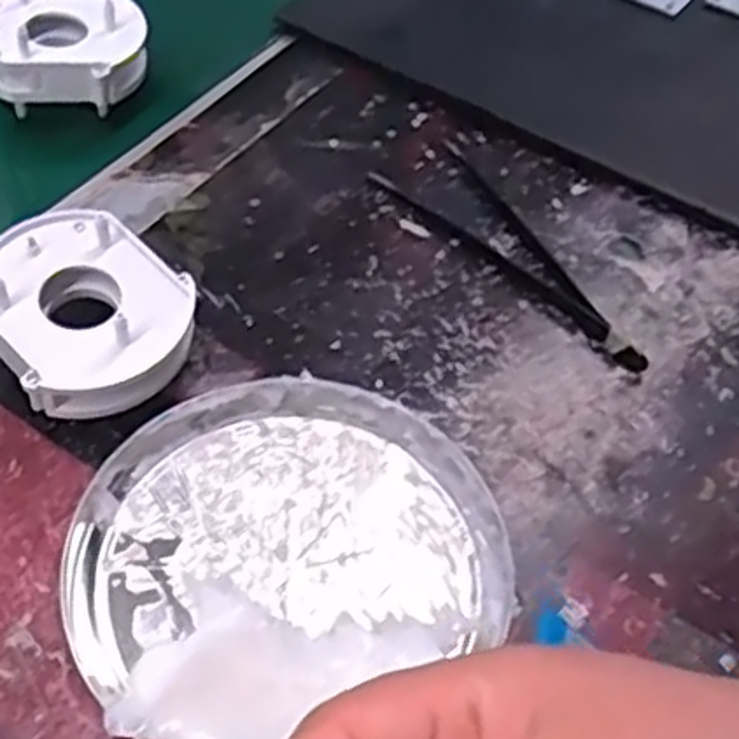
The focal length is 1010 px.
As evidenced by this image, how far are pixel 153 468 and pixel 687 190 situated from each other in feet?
0.782

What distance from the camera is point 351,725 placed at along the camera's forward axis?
18.9 cm

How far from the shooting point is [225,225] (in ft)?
1.295

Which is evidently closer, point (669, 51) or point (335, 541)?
point (335, 541)

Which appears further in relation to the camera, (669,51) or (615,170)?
(669,51)

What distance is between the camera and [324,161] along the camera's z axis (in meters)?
0.423

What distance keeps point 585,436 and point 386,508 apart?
0.075m

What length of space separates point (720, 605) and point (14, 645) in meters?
0.209

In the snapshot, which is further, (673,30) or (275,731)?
(673,30)

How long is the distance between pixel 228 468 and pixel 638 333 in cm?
15.7

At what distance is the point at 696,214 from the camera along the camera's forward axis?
0.406 metres

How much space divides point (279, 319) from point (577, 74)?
0.612ft

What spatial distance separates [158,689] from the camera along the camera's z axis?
25.6cm

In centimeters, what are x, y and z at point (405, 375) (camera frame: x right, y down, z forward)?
(1.2, 0.2, 35.5)

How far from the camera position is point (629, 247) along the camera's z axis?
39.8 cm

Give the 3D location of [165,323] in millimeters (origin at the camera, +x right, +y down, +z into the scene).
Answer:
(-66, -15, 322)

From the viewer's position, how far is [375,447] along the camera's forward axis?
0.333 meters

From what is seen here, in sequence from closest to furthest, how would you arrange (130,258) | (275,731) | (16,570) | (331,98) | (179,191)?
1. (275,731)
2. (16,570)
3. (130,258)
4. (179,191)
5. (331,98)

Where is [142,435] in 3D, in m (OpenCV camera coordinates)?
(-0.073, 0.021, 0.321)

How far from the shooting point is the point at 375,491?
0.323 m

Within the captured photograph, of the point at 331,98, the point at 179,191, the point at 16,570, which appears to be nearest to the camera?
the point at 16,570

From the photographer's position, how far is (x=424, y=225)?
39.9 centimetres

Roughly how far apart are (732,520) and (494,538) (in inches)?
3.11
